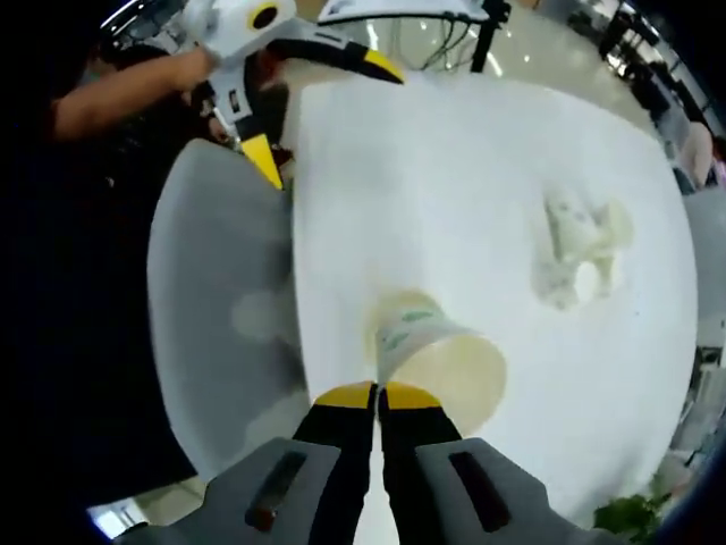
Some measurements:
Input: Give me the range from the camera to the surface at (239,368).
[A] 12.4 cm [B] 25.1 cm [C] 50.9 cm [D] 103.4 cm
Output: [B]
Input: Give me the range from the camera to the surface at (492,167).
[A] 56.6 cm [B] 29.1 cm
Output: [B]
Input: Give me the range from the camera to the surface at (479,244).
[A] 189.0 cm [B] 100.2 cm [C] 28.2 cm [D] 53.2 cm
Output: [C]
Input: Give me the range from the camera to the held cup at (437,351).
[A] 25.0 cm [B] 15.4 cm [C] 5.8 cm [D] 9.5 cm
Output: [D]
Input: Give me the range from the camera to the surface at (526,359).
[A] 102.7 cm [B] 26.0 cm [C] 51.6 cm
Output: [B]
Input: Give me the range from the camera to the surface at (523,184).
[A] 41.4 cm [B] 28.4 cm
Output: [B]
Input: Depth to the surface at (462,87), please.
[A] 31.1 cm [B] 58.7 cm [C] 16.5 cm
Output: [A]
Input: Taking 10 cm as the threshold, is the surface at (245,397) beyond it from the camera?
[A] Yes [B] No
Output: [A]
